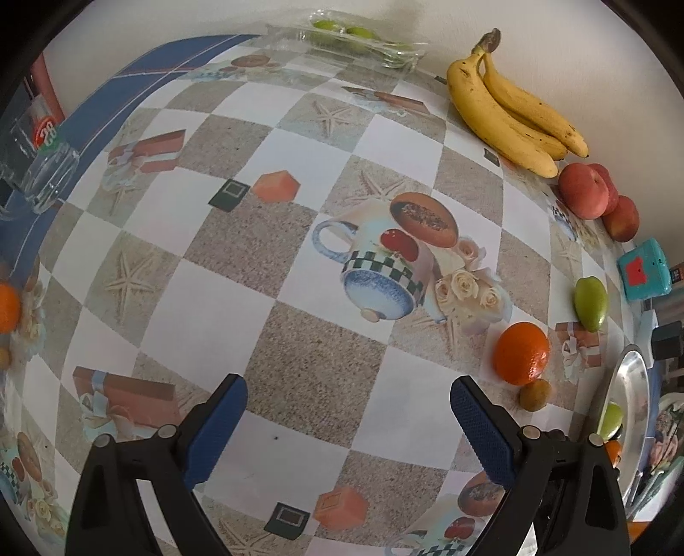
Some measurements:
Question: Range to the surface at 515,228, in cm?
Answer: 18.9

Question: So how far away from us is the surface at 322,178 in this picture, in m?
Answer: 0.167

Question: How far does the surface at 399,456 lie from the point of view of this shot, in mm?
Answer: 130

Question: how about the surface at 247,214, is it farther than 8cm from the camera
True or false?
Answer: true

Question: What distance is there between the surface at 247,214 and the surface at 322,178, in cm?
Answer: 5.7

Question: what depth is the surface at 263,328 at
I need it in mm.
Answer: 136

